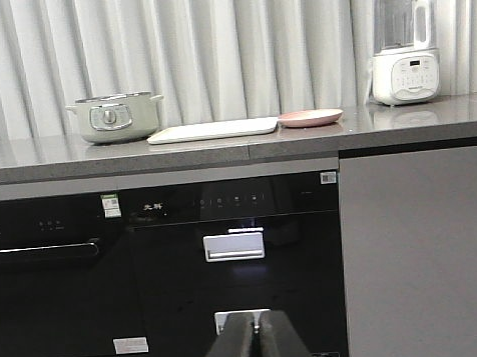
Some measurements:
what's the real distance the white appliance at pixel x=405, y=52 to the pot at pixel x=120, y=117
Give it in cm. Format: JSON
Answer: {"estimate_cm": 90.7}
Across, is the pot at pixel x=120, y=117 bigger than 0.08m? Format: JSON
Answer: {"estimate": true}
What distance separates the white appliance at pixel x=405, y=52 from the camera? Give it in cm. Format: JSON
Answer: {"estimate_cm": 157.9}
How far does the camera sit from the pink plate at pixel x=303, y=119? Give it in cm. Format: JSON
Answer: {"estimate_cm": 140.1}
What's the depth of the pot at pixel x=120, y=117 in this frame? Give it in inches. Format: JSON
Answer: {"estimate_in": 58.6}
